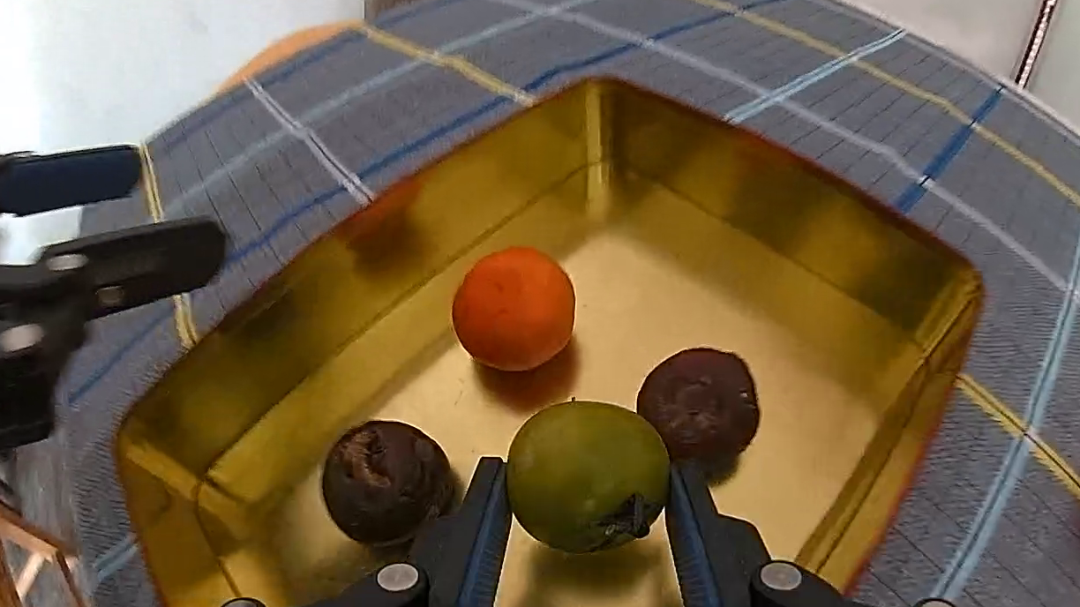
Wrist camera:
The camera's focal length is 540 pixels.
(1) Which would survive longer if the image were gradually cropped from the left: the green fruit at pixel <588, 467> or the dark brown fruit at pixel <387, 478>?
Solution: the green fruit
(2) If a reach ended at the dark brown fruit at pixel <387, 478> instead of the green fruit at pixel <588, 467>, which way must the arm go to fix it, right or left?
Solution: right
